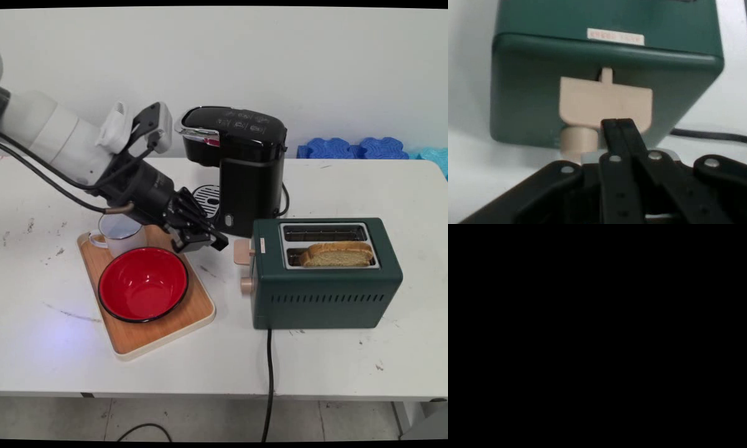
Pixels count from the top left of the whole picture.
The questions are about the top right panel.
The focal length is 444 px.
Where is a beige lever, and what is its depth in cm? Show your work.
Location: (593, 101)
Edges: (559, 115), (652, 111)
Size in the image = sqrt((652 - 559)^2 + (115 - 111)^2) = 93 px
Actual size ≈ 5.1 cm
Depth = focal length * actual size / size in the image = 444 * 5.1 / 93 = 24.3 cm
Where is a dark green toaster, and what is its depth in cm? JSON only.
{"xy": [538, 85], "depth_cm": 27.0}
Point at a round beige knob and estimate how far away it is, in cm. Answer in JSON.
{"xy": [574, 139], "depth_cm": 23.3}
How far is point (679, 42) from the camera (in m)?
0.242
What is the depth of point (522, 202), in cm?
12.6
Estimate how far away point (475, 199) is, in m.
0.360
